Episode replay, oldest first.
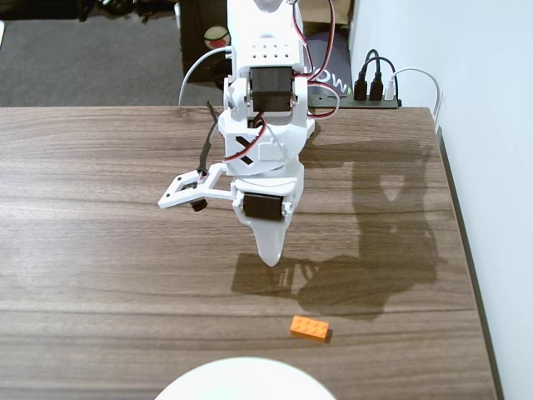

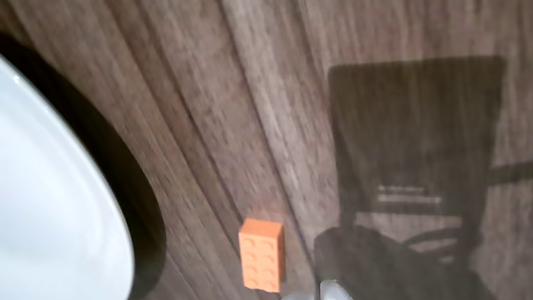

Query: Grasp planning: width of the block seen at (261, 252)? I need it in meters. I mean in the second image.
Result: 0.020 m.
